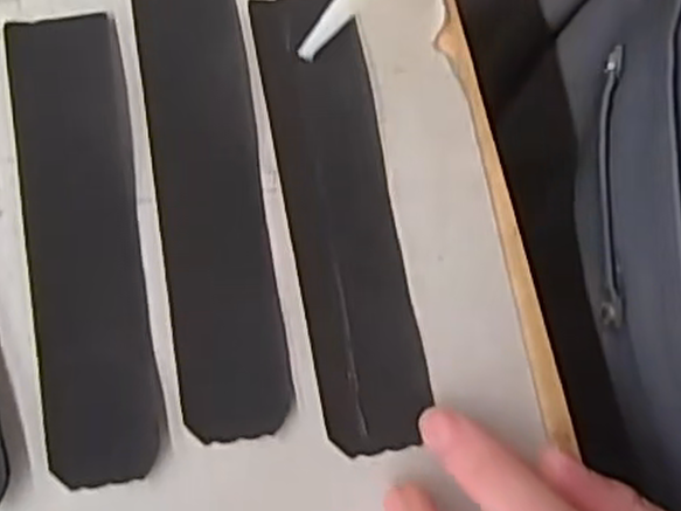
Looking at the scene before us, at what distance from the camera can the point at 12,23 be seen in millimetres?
275

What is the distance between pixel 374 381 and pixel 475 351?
32 mm

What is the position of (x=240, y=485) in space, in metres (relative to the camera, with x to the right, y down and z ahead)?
(-0.029, 0.065, 0.264)

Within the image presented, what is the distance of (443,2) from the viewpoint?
284mm

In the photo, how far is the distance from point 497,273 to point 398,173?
1.66 inches

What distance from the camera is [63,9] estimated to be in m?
0.277

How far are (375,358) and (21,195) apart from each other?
4.64 inches

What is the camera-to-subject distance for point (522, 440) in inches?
10.62

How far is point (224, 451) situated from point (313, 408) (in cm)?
2.8

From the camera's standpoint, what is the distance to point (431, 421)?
0.261 metres

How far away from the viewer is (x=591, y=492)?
0.840ft

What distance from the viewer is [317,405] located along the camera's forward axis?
0.269 meters

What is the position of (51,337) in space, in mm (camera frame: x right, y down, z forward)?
(-86, 24, 269)

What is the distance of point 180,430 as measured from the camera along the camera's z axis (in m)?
0.267

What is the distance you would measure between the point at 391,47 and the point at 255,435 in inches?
4.90

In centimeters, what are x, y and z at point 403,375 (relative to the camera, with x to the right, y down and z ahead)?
(1.8, 3.5, 27.1)

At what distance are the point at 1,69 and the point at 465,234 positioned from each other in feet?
0.502

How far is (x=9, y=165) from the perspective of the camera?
272 millimetres
